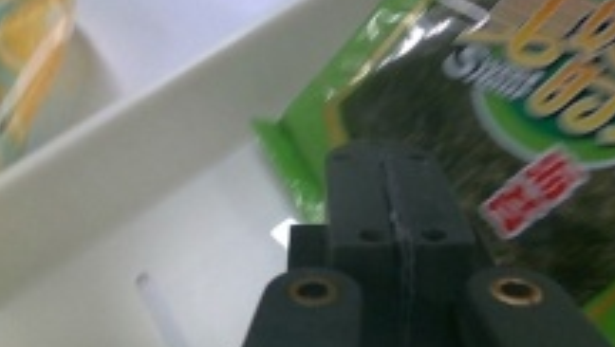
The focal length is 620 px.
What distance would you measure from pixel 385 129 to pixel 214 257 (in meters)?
0.06

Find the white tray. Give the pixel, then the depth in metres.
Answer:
(4, 283), 0.173 metres

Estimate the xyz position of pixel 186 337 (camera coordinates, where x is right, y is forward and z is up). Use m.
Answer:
(-0.031, 0.160, -0.042)

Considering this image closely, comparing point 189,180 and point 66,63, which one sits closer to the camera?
point 189,180

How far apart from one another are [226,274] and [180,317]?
0.02 metres

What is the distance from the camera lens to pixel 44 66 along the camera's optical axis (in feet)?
0.62

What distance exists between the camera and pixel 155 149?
0.17m

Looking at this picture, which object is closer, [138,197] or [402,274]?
[402,274]

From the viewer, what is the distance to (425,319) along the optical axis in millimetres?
79

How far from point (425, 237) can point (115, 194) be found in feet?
0.39

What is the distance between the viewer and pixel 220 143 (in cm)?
18.6

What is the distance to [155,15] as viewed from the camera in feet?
0.82

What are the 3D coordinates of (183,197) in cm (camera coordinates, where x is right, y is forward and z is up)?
(-3.7, 18.6, -0.7)

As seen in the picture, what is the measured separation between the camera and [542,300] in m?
0.07

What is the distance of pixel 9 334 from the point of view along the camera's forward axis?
6.82 inches

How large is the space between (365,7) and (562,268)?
9.6cm

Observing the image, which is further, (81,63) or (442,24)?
(81,63)

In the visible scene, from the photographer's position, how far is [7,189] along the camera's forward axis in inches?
6.20
